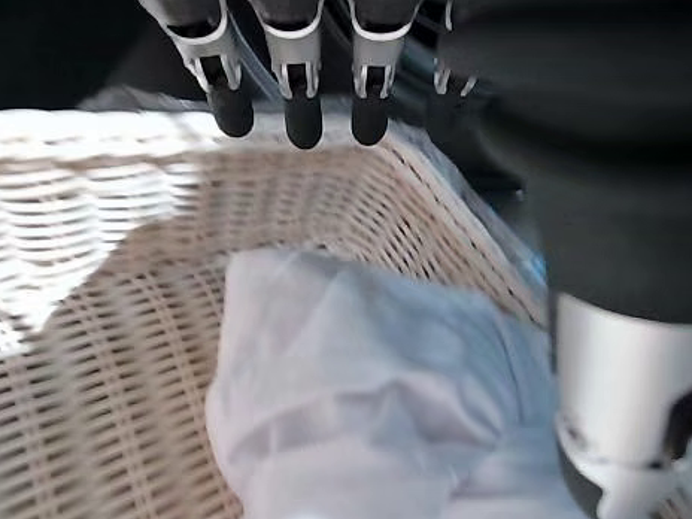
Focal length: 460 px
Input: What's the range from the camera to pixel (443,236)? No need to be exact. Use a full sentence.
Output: The camera sees pixel (443,236) at a depth of 25 centimetres.
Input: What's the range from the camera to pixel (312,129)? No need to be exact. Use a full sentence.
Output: The camera sees pixel (312,129) at a depth of 17 centimetres.
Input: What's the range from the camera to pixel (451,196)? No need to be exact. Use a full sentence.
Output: The camera sees pixel (451,196) at a depth of 24 centimetres.
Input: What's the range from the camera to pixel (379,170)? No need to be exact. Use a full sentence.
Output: The camera sees pixel (379,170) at a depth of 26 centimetres.
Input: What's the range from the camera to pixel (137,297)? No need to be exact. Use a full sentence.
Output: The camera sees pixel (137,297) at a depth of 23 centimetres.
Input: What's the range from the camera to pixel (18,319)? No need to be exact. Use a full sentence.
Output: The camera sees pixel (18,319) at a depth of 21 centimetres.
